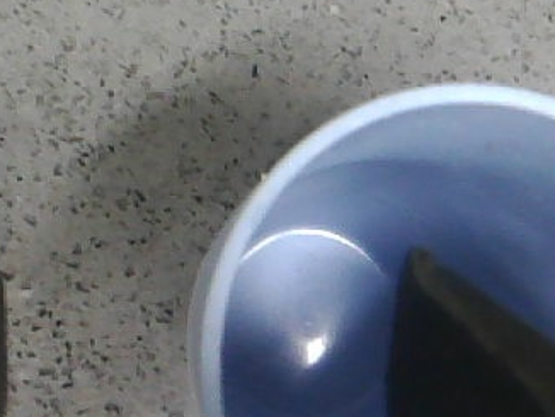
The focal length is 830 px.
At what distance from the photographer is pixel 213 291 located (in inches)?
4.31

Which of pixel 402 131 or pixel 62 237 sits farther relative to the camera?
pixel 62 237

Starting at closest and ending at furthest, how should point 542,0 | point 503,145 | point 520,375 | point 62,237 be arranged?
1. point 520,375
2. point 503,145
3. point 62,237
4. point 542,0

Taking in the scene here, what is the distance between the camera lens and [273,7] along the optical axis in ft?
0.748

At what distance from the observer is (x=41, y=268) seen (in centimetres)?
21.0

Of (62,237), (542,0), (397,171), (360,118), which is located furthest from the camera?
(542,0)

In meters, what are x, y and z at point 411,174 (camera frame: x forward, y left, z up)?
(0.161, -0.025, 0.007)

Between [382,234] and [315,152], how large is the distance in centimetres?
8.2

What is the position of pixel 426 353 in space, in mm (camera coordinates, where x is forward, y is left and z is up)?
(109, -18, -18)

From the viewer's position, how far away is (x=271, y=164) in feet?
0.735

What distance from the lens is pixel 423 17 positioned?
0.776 feet

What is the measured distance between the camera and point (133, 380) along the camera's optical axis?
213 millimetres

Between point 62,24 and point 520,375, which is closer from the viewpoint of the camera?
point 520,375

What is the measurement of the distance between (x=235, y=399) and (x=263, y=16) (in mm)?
101

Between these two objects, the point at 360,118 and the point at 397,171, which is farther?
the point at 397,171

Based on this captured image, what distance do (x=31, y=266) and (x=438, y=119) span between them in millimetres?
124

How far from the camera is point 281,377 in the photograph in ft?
0.665

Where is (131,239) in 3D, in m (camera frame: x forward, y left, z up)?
(0.215, 0.038, -0.008)

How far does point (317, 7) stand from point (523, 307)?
0.104 meters

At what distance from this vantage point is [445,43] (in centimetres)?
23.7

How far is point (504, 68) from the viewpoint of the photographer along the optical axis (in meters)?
0.240

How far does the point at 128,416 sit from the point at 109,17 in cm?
10.3

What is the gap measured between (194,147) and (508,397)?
142mm
